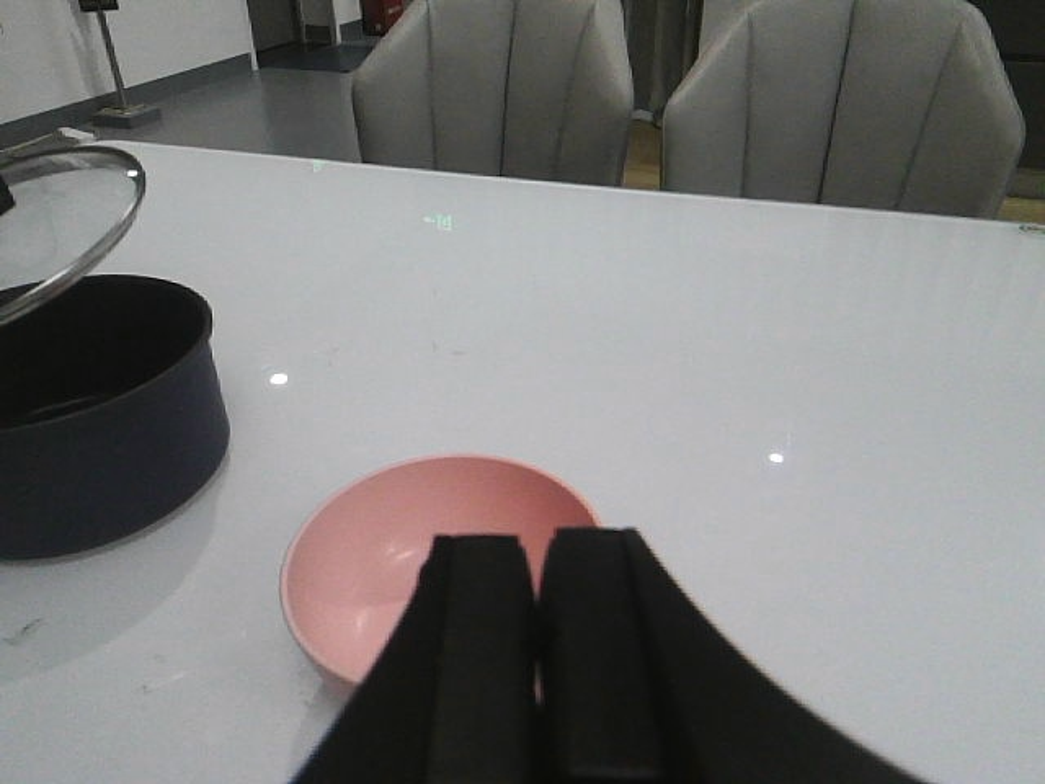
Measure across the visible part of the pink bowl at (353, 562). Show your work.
Physical size ≈ 13.3 cm
Opposite edges: (288, 619), (549, 476)
Size in pixels = sqrt((549 - 288)^2 + (619 - 476)^2) = 298 px
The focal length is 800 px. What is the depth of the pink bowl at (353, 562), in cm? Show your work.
Distance from the camera = focal length * physical size / size in pixels = 800 * 13.3 / 298 = 35.7 cm
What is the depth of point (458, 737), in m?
0.08
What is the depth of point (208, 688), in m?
0.35
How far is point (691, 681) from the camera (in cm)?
7.9
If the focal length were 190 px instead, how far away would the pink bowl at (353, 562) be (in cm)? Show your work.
Distance from the camera = focal length * physical size / size in pixels = 190 * 13.3 / 298 = 8.5 cm
